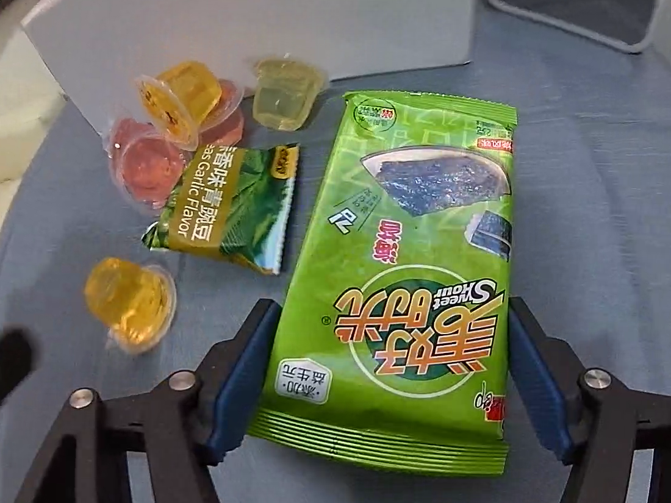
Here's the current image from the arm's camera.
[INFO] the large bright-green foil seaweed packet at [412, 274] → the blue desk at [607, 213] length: 0.111 m
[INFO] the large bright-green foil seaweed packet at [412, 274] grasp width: 0.066 m
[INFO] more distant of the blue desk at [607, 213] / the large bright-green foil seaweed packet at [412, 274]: the blue desk
